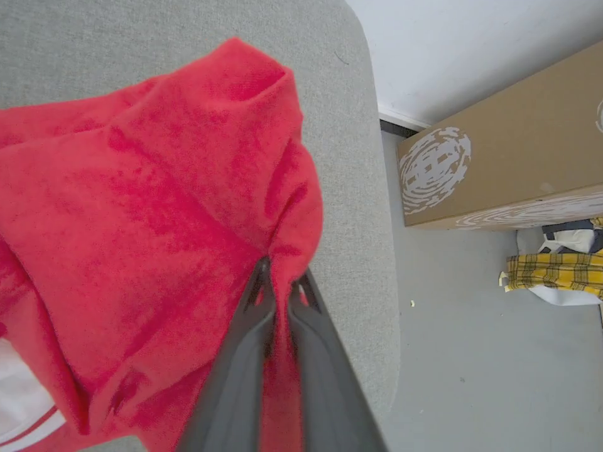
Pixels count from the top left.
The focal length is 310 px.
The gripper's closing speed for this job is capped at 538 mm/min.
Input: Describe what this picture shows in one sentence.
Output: A gripper is at a piece of red cloth on a grey surface, with a brown cardboard box and some yellow checked fabric off to the right.
Input: Which one is more in the foreground, the floor at <446, 376> or pixel <581, 67>?
Output: pixel <581, 67>
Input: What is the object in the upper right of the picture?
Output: A brown cardboard box
Input: How far are the cardboard box at <541, 145> and the floor at <446, 376> from each other? (Unit: centimeters) Roughly is fine. Digits only.
Output: 60
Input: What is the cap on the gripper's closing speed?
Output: The closing speed is capped at 538 mm/min.
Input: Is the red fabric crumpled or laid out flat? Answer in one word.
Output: Crumpled
Input: Nearer to camera: the cardboard box at <541, 145>, or pixel <308, 27>?
Output: pixel <308, 27>
